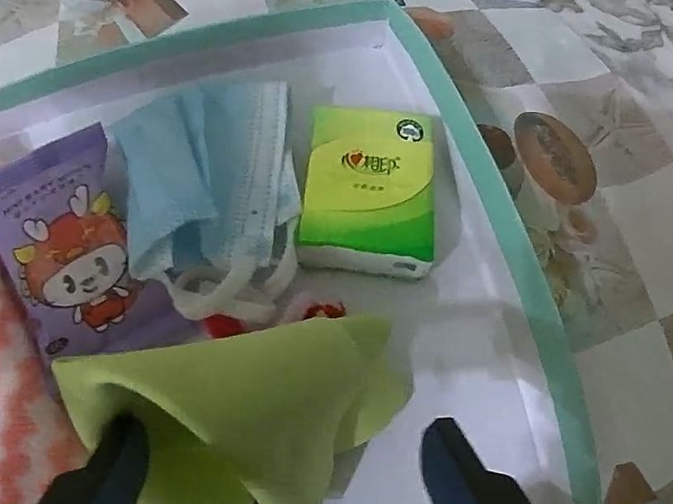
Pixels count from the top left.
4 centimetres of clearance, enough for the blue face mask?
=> no
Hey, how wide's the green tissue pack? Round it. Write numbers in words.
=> five centimetres
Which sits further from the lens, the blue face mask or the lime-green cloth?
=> the blue face mask
